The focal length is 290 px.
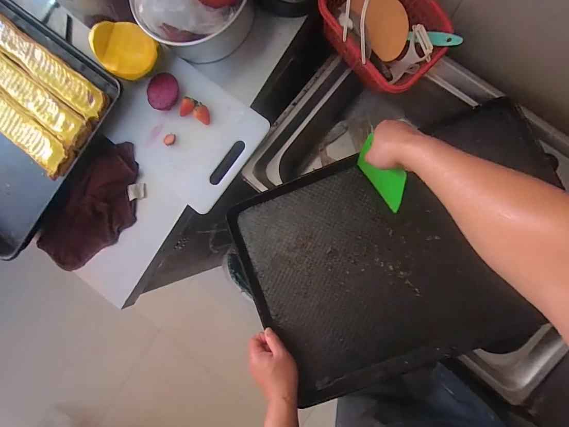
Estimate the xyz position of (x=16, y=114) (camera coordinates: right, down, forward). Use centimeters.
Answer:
(-52.8, -19.4, 56.4)

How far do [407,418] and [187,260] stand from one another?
0.535 m

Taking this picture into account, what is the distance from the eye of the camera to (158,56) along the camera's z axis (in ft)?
1.682

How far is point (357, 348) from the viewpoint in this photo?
549 mm

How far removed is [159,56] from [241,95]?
177mm

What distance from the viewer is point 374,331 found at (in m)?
0.548

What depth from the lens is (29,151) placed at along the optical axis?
54.3cm

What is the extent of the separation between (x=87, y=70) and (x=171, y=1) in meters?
0.241

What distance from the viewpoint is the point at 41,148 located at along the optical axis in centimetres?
54.4

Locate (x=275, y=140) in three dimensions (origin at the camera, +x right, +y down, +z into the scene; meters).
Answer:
(-0.019, -0.157, 0.616)

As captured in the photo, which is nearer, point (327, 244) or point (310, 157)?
point (327, 244)

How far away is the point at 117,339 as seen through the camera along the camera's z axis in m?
1.510

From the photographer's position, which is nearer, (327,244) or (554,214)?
(554,214)

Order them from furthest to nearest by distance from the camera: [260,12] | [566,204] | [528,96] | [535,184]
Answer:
[528,96] → [260,12] → [535,184] → [566,204]

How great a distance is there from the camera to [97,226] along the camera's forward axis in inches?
21.34

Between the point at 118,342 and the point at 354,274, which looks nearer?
the point at 354,274

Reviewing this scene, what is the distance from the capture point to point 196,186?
0.527 metres

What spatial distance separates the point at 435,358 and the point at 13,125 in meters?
0.907

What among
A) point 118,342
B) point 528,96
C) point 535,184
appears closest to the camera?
point 535,184

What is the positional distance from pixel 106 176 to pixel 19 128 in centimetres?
20.4

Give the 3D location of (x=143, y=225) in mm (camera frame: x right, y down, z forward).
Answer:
(-275, 24, 558)

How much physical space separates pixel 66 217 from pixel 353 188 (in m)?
0.553

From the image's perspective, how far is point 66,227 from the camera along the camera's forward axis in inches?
21.27
